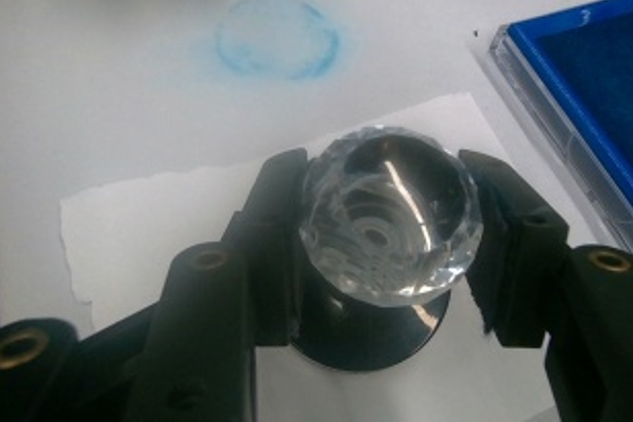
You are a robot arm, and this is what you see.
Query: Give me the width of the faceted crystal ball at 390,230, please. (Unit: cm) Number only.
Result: 3.5
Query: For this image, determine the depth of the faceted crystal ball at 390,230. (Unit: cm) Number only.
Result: 8.5
